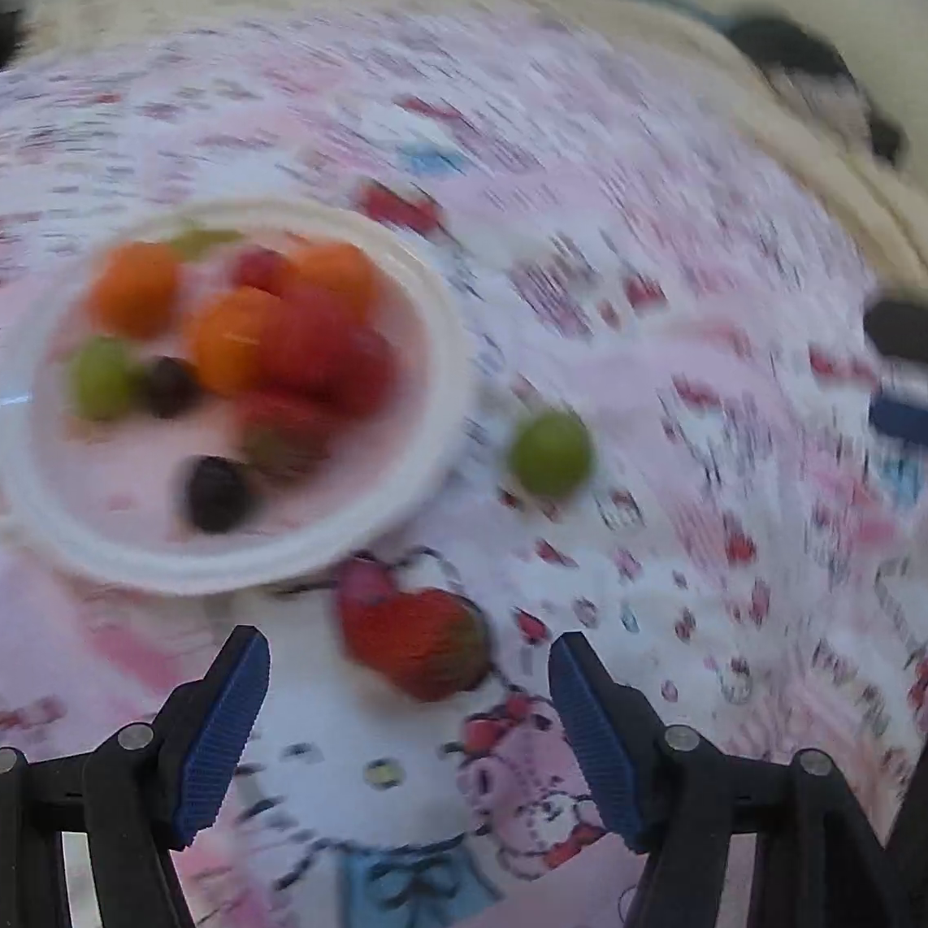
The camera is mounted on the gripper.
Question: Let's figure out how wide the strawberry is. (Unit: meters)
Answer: Approximately 0.042 metres

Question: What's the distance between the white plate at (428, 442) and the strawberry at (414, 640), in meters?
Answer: Approximately 0.068 metres

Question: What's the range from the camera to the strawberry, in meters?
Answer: Approximately 0.136 metres

